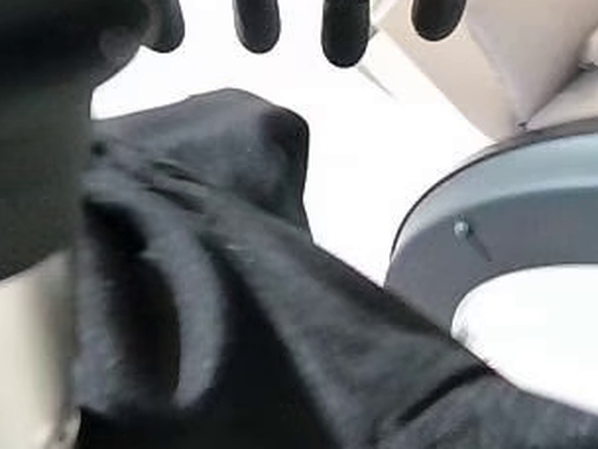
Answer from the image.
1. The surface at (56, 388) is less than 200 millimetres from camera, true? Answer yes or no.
Yes.
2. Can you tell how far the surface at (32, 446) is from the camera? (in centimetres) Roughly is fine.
Roughly 10 centimetres.
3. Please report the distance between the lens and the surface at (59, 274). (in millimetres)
85 millimetres or so.
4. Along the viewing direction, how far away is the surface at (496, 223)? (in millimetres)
Somewhere near 300 millimetres.
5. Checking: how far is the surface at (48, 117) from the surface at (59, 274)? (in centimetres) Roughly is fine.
Looks like 3 centimetres.
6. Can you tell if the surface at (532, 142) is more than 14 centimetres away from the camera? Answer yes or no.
Yes.
